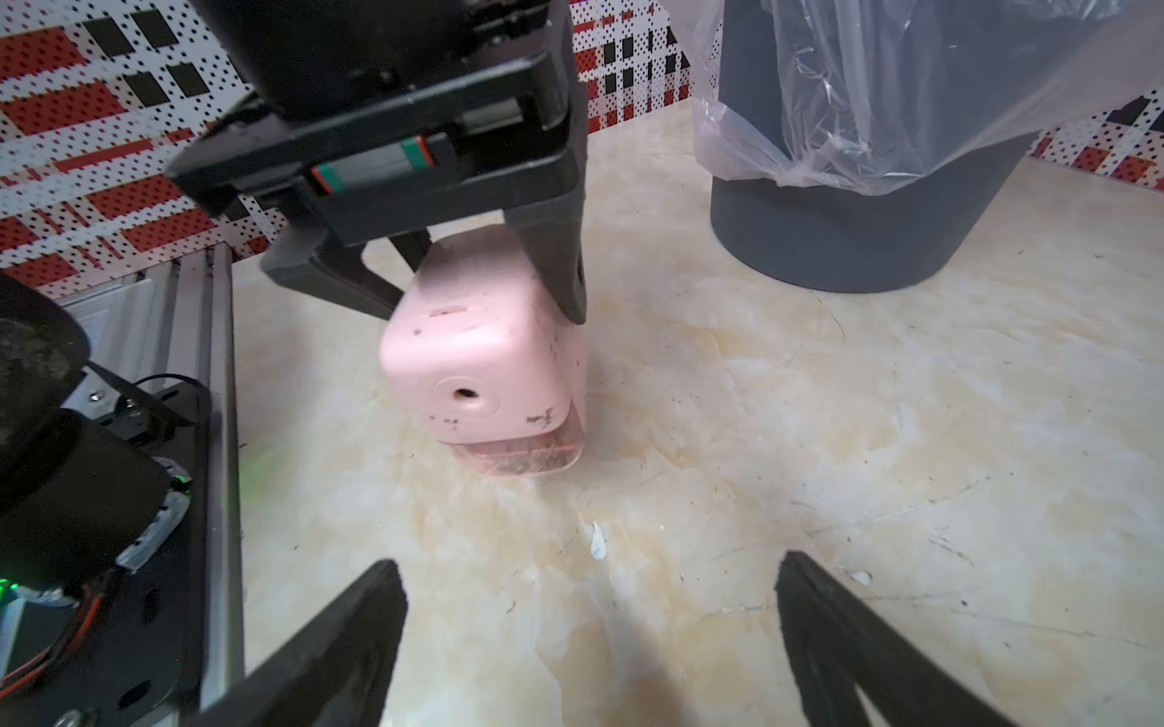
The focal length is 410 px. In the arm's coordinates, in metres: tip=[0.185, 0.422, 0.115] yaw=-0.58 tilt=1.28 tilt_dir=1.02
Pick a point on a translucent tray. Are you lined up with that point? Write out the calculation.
Translucent tray: pixel (516, 455)
Spot straight below the gripper: (610, 687)
Offset right in the picture ≈ -0.032 m
Offset up in the picture ≈ 0.058 m
Picture right, in the arm's axes = (cos(yaw), sin(yaw)) = (cos(-0.58), sin(-0.58)) = (0.836, -0.548)
Picture up, in the arm's axes = (-sin(yaw), cos(yaw)) = (0.548, 0.836)
Move = offset right · picture right + offset up · picture up = -0.032 · (0.836, -0.548) + 0.058 · (0.548, 0.836) = (0.005, 0.066) m
Target = tip + move = (0.185, 0.422) + (0.005, 0.066) = (0.190, 0.488) m
Distance to move = √(0.005² + 0.066²) = 0.066 m
Lined up (within 0.02 m)? 0.066 ≥ 0.02, so no
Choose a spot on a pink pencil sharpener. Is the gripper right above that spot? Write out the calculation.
Pink pencil sharpener: pixel (478, 358)
Spot straight below the gripper: (610, 687)
Offset right in the picture ≈ -0.031 m
Offset up in the picture ≈ 0.054 m
Picture right, in the arm's axes = (cos(yaw), sin(yaw)) = (cos(-0.58), sin(-0.58)) = (0.836, -0.548)
Picture up, in the arm's axes = (-sin(yaw), cos(yaw)) = (0.548, 0.836)
Move = offset right · picture right + offset up · picture up = -0.031 · (0.836, -0.548) + 0.054 · (0.548, 0.836) = (0.004, 0.062) m
Target = tip + move = (0.185, 0.422) + (0.004, 0.062) = (0.189, 0.484) m
Distance to move = √(0.004² + 0.062²) = 0.062 m
Lined up (within 0.02 m)? 0.062 ≥ 0.02, so no
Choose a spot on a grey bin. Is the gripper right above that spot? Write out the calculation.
Grey bin: pixel (839, 239)
Spot straight below the gripper: (610, 687)
Offset right in the picture ≈ 0.163 m
Offset up in the picture ≈ 0.215 m
Picture right, in the arm's axes = (cos(yaw), sin(yaw)) = (cos(-0.58), sin(-0.58)) = (0.836, -0.548)
Picture up, in the arm's axes = (-sin(yaw), cos(yaw)) = (0.548, 0.836)
Move = offset right · picture right + offset up · picture up = 0.163 · (0.836, -0.548) + 0.215 · (0.548, 0.836) = (0.254, 0.090) m
Target = tip + move = (0.185, 0.422) + (0.254, 0.090) = (0.439, 0.512) m
Distance to move = √(0.254² + 0.090²) = 0.269 m
Lined up (within 0.02 m)? 0.269 ≥ 0.02, so no
